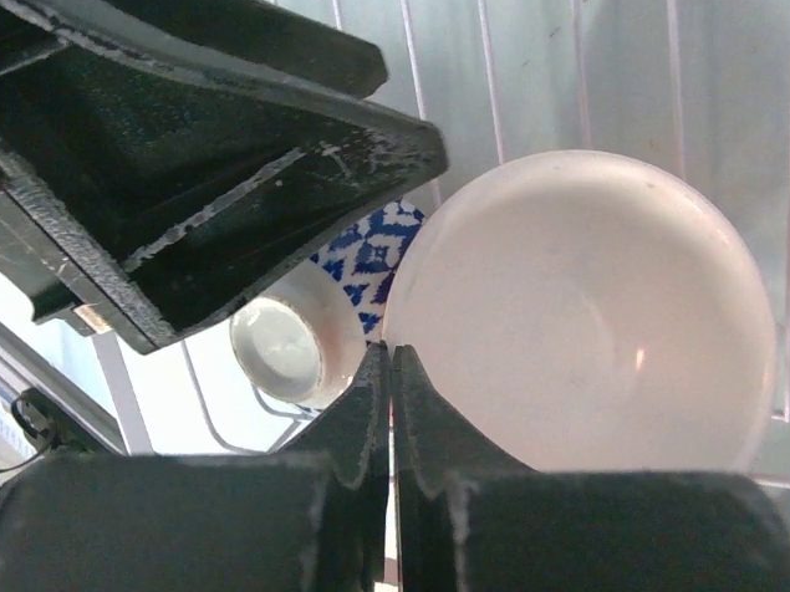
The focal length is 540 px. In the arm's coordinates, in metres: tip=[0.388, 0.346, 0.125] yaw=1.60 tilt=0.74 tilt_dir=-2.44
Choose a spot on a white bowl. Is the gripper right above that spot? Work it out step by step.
White bowl: at (577, 306)
Where the gripper would land: (513, 261)
Gap right in the picture ≈ 0.040 m
Gap up in the picture ≈ 0.006 m (measured in the arm's xy plane; from this camera angle, the point appears below the landing spot)
Picture right, in the arm's axes = (cos(yaw), sin(yaw)) = (cos(1.60), sin(1.60)) = (-0.029, 1.000)
Picture up, in the arm's axes = (-sin(yaw), cos(yaw)) = (-1.000, -0.029)
Move = gap right · picture right + gap up · picture up = 0.040 · (-0.029, 1.000) + 0.006 · (-1.000, -0.029) = (-0.007, 0.040) m
New position = tip + move = (0.388, 0.346) + (-0.007, 0.040) = (0.381, 0.386) m
Length of the move = √((-0.007)² + 0.040²) = 0.041 m
Lined up (within 0.02 m)? 0.041 ≥ 0.02, so no
